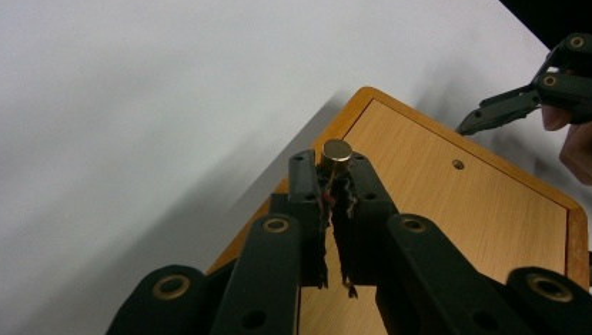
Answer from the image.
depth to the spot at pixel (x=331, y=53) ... 19.0 cm
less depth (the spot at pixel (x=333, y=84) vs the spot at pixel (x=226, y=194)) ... The spot at pixel (x=226, y=194)
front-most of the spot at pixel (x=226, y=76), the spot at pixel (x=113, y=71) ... The spot at pixel (x=113, y=71)
